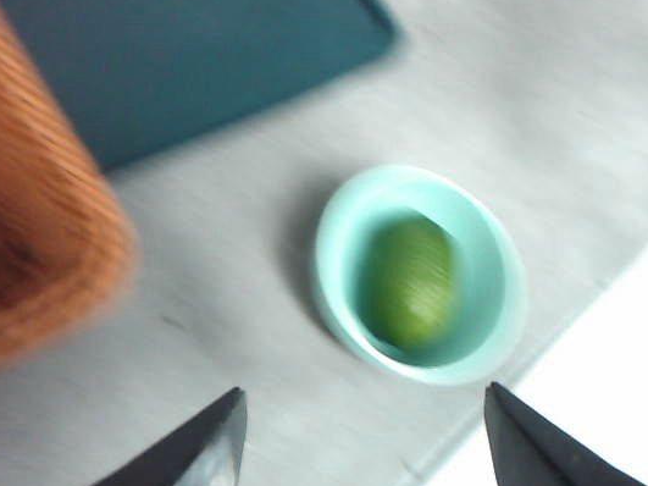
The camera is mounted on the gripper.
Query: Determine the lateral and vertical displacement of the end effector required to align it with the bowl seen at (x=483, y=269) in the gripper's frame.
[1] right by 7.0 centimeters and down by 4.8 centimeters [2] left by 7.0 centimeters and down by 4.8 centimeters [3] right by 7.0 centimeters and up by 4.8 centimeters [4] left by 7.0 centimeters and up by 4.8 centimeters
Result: [1]
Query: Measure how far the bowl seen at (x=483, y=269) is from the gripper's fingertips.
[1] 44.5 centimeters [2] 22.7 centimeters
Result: [2]
